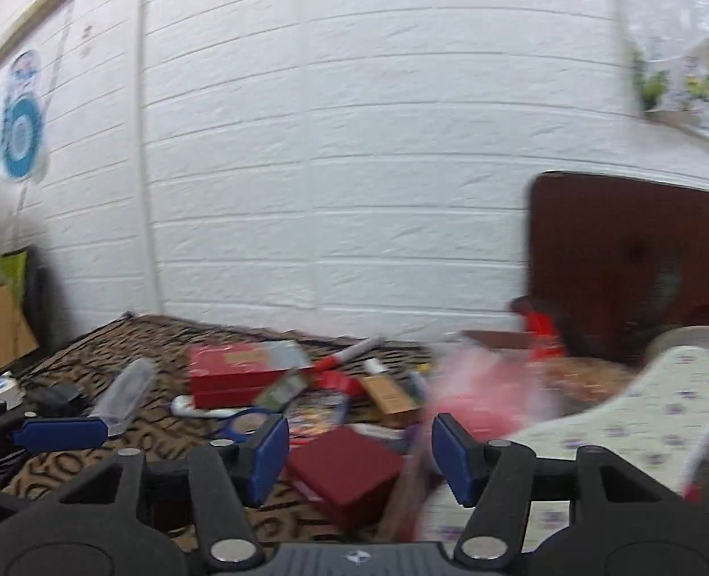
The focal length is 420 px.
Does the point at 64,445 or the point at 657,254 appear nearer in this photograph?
the point at 64,445

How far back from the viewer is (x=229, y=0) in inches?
19.96

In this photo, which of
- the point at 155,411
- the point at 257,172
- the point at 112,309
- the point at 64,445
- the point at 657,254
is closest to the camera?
the point at 64,445

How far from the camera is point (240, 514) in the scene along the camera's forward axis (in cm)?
6.1

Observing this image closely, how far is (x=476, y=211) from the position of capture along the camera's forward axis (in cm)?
50.3

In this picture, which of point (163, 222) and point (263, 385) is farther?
point (163, 222)

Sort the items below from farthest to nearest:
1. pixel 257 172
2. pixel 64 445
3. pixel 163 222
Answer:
pixel 163 222 > pixel 257 172 > pixel 64 445

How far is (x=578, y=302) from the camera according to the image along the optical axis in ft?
1.559

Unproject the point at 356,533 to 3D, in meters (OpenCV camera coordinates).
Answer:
(0.001, 0.156, 0.238)

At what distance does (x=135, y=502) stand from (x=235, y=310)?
59.1cm

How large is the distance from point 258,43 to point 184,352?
440 millimetres

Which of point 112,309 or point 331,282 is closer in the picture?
point 331,282

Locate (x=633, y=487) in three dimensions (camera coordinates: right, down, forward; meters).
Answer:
(0.055, 0.038, 0.062)

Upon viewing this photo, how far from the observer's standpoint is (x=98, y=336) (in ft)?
1.932

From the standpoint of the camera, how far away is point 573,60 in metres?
0.416

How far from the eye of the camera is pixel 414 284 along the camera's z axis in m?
0.547

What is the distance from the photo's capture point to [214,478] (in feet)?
0.239

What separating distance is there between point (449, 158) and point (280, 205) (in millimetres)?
234

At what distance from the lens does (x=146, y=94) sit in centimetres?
58.0

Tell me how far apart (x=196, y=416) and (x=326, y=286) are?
0.875 ft

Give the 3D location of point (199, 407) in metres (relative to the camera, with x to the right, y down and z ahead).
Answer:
(-0.149, 0.112, 0.373)

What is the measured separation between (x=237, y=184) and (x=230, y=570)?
0.583 metres

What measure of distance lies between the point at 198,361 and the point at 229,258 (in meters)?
0.242
